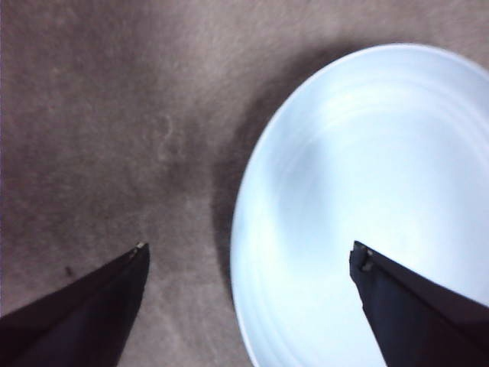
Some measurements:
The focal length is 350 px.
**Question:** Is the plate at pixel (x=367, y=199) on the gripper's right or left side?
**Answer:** right

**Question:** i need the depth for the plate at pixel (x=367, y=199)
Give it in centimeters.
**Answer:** 19.1

